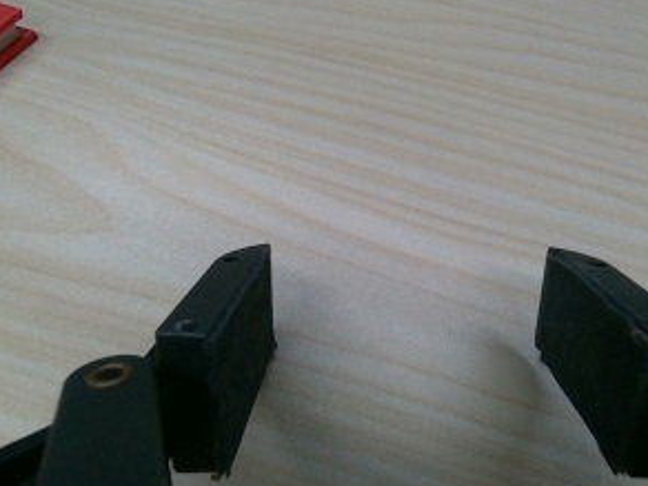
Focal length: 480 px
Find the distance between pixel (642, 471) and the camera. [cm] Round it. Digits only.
6

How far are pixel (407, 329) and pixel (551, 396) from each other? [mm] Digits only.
34

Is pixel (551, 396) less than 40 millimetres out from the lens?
No

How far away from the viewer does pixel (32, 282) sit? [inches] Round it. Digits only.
5

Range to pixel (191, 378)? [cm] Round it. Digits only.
6

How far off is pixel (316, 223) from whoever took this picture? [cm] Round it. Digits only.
13

